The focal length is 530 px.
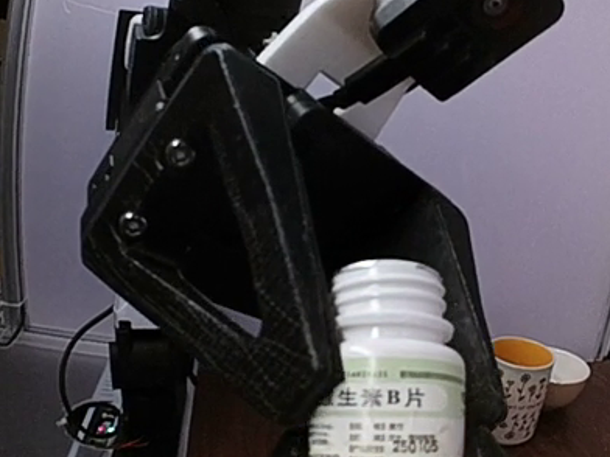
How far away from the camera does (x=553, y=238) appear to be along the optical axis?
81.1 centimetres

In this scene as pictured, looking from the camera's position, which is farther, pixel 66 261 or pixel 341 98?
pixel 66 261

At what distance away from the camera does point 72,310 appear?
0.75 metres

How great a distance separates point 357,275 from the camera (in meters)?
0.09

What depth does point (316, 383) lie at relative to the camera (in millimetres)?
83

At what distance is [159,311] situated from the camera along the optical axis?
11.4 centimetres

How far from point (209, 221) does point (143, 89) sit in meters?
0.15

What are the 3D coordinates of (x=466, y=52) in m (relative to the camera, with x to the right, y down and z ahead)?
(0.046, -0.051, 0.142)

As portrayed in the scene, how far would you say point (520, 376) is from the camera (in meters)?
0.56

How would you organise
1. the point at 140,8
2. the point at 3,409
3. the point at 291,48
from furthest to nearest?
the point at 140,8, the point at 3,409, the point at 291,48

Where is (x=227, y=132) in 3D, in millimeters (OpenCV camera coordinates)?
(-16, -20, 109)

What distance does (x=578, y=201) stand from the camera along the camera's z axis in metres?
0.80

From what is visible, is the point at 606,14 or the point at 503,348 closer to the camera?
the point at 503,348

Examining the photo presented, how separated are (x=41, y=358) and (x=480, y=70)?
2.366ft

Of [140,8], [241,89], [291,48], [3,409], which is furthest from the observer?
[140,8]

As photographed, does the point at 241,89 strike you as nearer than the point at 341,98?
Yes

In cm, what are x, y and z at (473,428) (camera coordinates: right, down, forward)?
(3.0, 3.7, 8.9)

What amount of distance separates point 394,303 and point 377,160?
0.07m

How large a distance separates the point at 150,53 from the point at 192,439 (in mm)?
473

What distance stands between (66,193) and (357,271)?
2.324 ft

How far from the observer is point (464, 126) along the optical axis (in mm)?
741

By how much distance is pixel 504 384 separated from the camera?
1.874 feet

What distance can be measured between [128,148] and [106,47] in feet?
2.02
